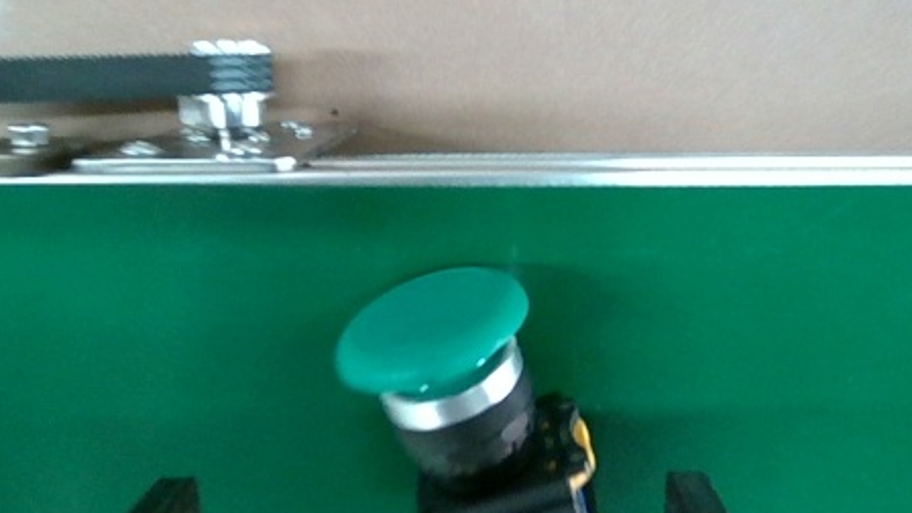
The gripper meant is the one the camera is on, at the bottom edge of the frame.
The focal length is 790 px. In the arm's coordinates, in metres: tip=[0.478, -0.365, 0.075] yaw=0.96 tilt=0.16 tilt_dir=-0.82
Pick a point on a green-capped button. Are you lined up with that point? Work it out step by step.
Green-capped button: pixel (471, 450)
Where the gripper would land: (437, 492)
Offset right in the image ≈ 0.008 m
Offset up in the image ≈ 0.015 m
Image right, in the arm's axes = (cos(yaw), sin(yaw)) = (cos(0.96), sin(0.96)) = (0.574, 0.819)
Image up, in the arm's axes = (-sin(yaw), cos(yaw)) = (-0.819, 0.574)
Move = offset right × image right + offset up × image up = 0.008 × (0.574, 0.819) + 0.015 × (-0.819, 0.574) = (-0.008, 0.015) m
Target = tip + move = (0.478, -0.365) + (-0.008, 0.015) = (0.470, -0.350) m
Length of the move = √((-0.008)² + 0.015²) = 0.017 m
Lined up (within 0.02 m)? 0.017 < 0.02, so yes
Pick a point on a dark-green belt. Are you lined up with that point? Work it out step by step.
Dark-green belt: pixel (74, 349)
Where the gripper would land: (437, 492)
Offset right in the image ≈ -0.083 m
Offset up in the image ≈ 0.025 m
Image right, in the arm's axes = (cos(yaw), sin(yaw)) = (cos(0.96), sin(0.96)) = (0.574, 0.819)
Image up, in the arm's axes = (-sin(yaw), cos(yaw)) = (-0.819, 0.574)
Move = offset right × image right + offset up × image up = -0.083 × (0.574, 0.819) + 0.025 × (-0.819, 0.574) = (-0.068, -0.054) m
Target = tip + move = (0.478, -0.365) + (-0.068, -0.054) = (0.410, -0.419) m
Length of the move = √((-0.068)² + (-0.054)²) = 0.087 m
Lined up (within 0.02 m)? 0.087 ≥ 0.02, so no
